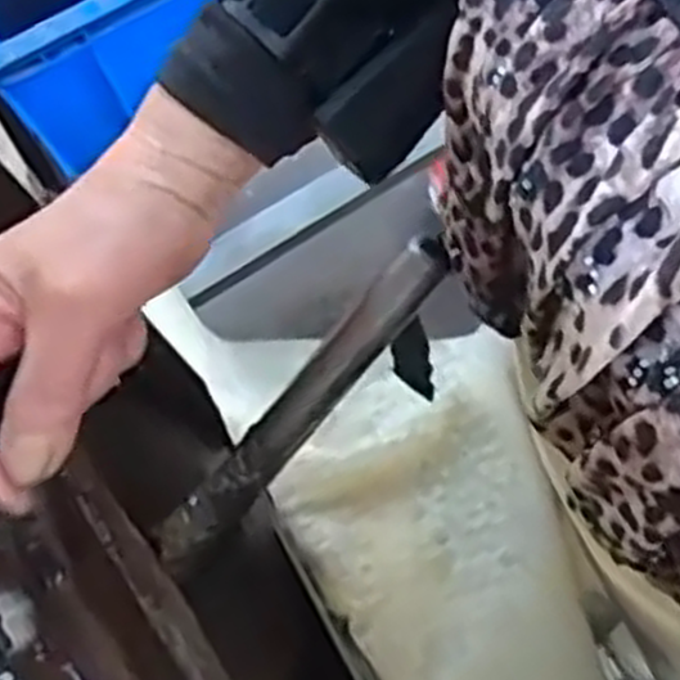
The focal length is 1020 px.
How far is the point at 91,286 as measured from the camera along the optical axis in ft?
1.136

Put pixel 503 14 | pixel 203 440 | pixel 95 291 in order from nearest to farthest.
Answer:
pixel 503 14
pixel 95 291
pixel 203 440

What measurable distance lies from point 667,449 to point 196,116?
0.706ft

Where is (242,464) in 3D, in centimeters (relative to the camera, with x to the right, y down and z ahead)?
(-3.6, 4.7, 41.3)

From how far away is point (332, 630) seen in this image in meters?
0.498

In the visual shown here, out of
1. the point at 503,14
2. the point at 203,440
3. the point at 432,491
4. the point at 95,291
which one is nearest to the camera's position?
the point at 503,14

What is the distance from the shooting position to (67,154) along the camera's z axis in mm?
696

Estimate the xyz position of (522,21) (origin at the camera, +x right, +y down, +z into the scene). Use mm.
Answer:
(43, -76, 234)

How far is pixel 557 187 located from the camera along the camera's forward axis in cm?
23.4

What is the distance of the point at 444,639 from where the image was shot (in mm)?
491

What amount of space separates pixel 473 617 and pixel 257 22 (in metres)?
0.300

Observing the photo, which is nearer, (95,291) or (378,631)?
(95,291)

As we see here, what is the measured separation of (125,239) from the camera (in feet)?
1.157

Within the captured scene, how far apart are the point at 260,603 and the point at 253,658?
0.023 metres

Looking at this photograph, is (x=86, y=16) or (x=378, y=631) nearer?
(x=378, y=631)

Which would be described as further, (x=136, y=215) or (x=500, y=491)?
(x=500, y=491)

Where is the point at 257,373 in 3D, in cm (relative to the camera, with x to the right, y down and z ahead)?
(-5.4, 2.1, 71.4)

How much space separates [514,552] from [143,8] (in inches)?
14.82

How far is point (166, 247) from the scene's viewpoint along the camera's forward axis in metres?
0.362

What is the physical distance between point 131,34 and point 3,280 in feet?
1.023

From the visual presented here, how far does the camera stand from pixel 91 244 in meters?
0.349

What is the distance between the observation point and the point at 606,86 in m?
0.217
